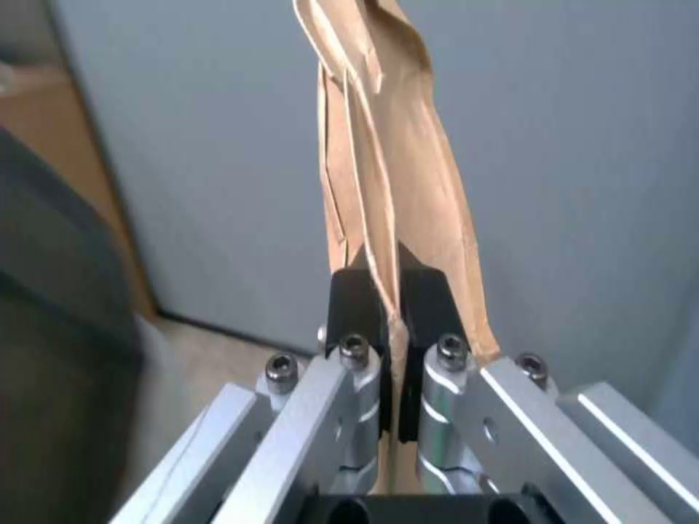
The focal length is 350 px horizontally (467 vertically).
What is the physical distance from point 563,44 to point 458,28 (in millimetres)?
108

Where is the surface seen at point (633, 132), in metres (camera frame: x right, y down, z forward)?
(0.301, -0.101, 0.374)

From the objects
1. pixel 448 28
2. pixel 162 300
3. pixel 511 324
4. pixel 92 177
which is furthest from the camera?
pixel 162 300

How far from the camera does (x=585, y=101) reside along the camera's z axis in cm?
37.8

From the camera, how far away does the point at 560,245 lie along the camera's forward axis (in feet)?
1.497

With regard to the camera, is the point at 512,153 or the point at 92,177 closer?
the point at 512,153

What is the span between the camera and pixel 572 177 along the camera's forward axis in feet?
1.361

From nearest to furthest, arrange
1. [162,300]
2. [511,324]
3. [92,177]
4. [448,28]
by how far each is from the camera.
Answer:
[448,28] < [511,324] < [92,177] < [162,300]

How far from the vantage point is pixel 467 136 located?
17.44 inches

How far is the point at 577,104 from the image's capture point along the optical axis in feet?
1.253

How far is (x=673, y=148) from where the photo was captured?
1.200 feet

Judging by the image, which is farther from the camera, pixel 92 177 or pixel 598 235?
pixel 92 177

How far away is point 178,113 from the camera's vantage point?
0.621 m

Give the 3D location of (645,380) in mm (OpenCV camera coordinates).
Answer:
(415, 129, 492)

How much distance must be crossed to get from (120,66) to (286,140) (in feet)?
1.122

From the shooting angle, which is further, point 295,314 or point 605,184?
point 295,314

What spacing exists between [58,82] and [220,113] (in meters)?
0.309

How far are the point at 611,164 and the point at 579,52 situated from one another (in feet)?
0.339

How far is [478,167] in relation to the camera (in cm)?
45.4

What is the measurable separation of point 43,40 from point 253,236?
46.3 centimetres

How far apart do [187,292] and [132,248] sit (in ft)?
0.500

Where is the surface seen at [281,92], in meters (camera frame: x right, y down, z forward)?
(-0.101, -0.184, 0.520)

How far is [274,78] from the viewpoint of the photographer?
0.516m
